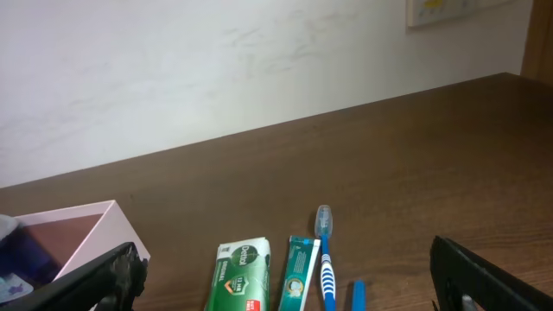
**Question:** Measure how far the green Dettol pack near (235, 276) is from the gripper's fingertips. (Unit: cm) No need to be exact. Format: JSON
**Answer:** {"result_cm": 18}

